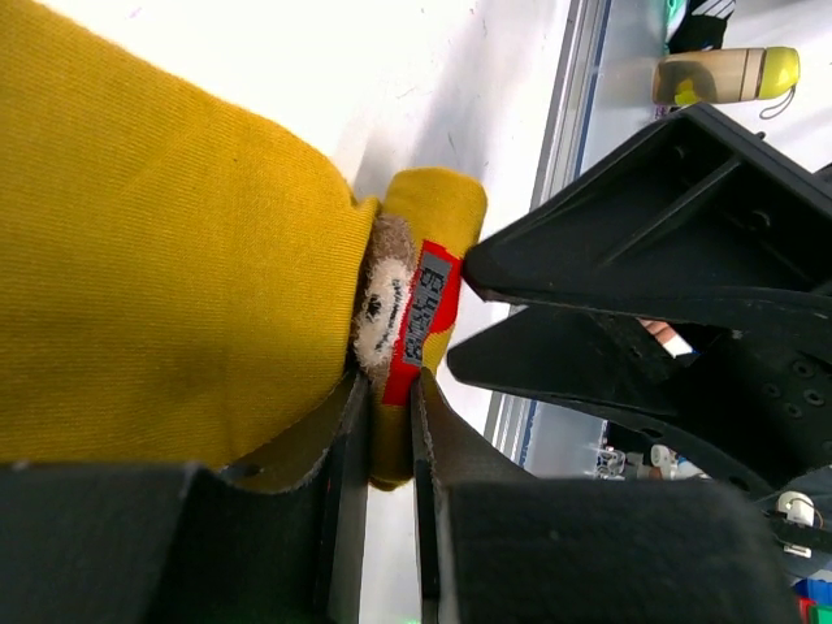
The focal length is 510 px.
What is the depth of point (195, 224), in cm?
9.9
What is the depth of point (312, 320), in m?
0.123
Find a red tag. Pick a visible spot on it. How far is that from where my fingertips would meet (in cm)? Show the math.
Where the fingertips would meet: pixel (393, 376), depth ≈ 14.9 cm
Red tag: pixel (437, 280), depth ≈ 13.6 cm
Forward = object depth − fingertip depth = 13.6 − 14.9 = -1.3 cm
Right of the fingertips ≈ 1.2 cm
Down from the fingertips ≈ -2.7 cm
Distance = √(forward² + right² + down²) = √((-1.3)² + 1.2² + (-2.7)²) = 3.2 cm
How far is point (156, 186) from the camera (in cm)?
9.2
